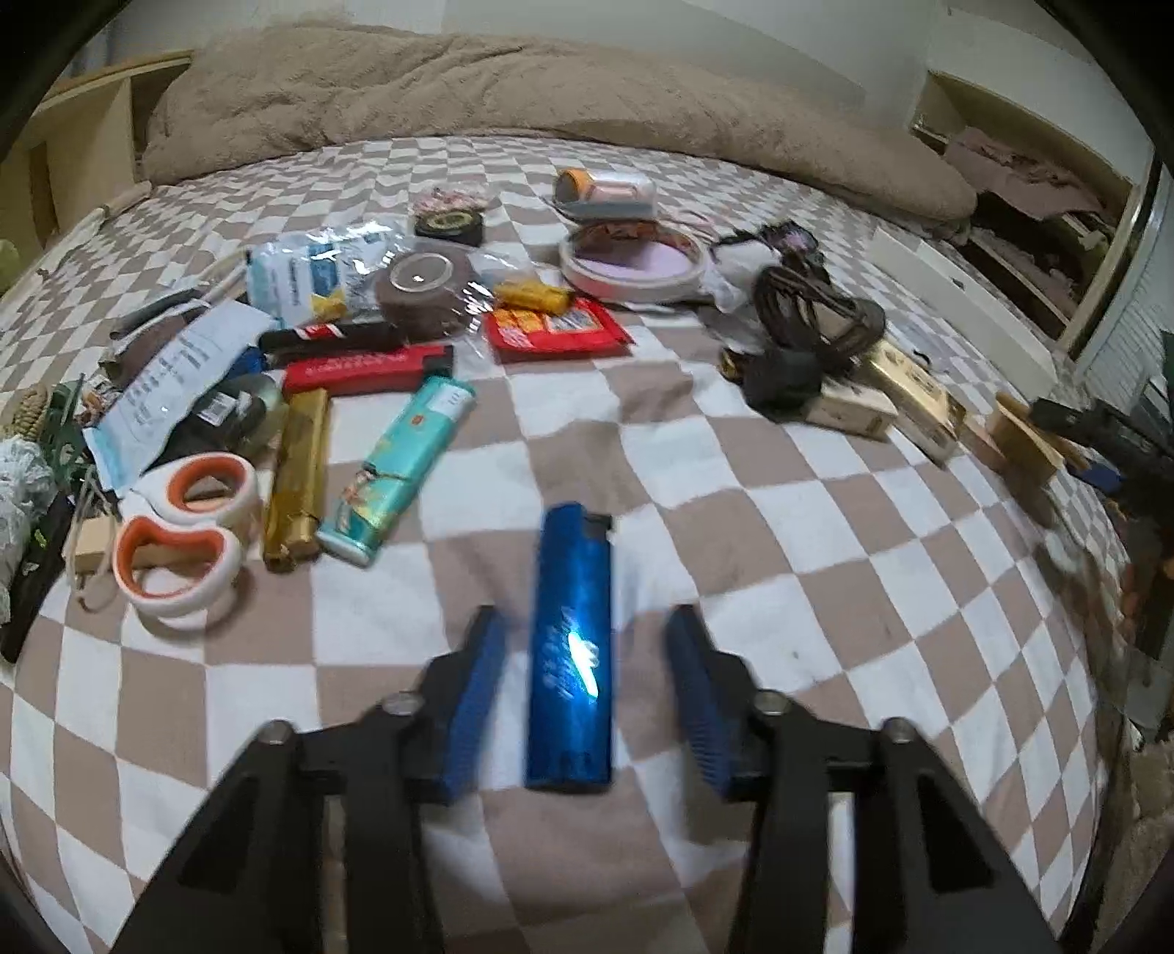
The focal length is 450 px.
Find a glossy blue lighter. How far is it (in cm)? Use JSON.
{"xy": [569, 746], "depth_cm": 9.4}
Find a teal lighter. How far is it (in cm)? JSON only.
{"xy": [393, 472], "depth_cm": 13.9}
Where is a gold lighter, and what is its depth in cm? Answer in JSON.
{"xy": [295, 511], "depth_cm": 12.5}
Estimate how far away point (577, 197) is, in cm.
29.1
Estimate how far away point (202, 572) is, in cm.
10.5
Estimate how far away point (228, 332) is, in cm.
13.4
